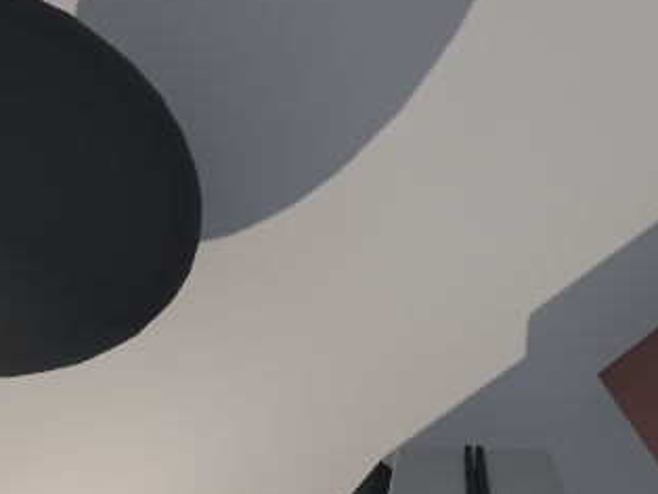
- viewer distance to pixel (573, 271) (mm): 99
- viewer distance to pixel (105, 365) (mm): 133
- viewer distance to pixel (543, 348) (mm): 102
